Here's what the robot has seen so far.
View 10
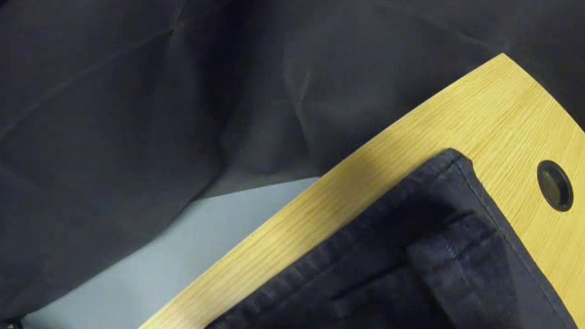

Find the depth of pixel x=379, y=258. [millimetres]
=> 152 millimeters.
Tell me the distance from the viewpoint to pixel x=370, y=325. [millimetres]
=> 132 millimeters.
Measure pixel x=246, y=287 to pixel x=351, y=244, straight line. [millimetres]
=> 67 millimeters.
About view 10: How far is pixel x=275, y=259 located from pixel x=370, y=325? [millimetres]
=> 70 millimeters.
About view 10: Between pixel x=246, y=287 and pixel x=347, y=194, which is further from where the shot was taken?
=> Pixel x=347, y=194.
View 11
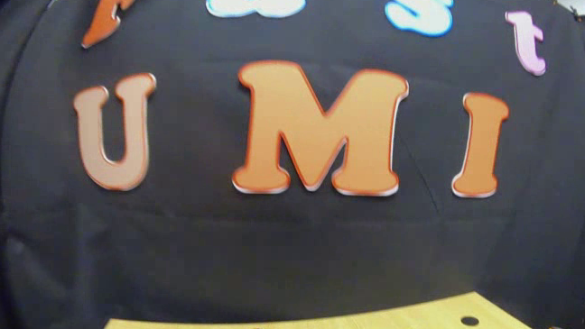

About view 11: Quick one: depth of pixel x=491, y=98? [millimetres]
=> 677 millimeters.
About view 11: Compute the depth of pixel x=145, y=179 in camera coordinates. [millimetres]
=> 612 millimeters.
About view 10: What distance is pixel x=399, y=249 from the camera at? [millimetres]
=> 154 millimeters.
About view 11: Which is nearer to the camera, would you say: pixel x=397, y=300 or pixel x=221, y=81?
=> Pixel x=221, y=81.
